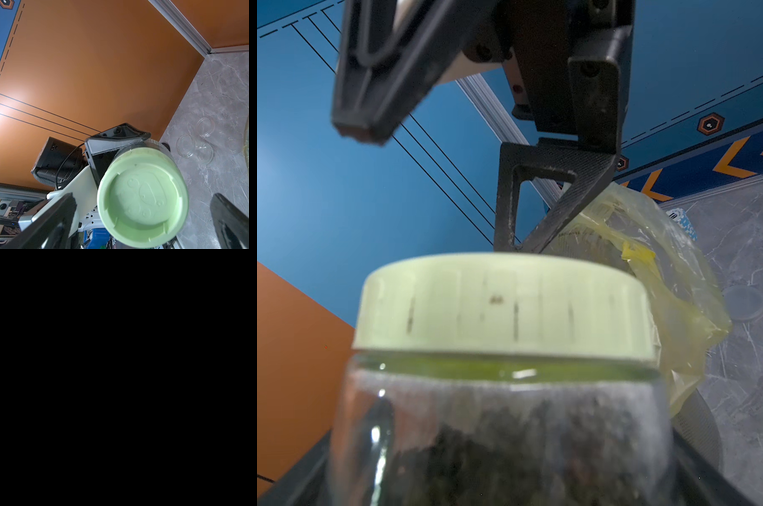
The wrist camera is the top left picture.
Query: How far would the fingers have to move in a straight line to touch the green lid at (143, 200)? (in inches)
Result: It measures 1.2 inches.
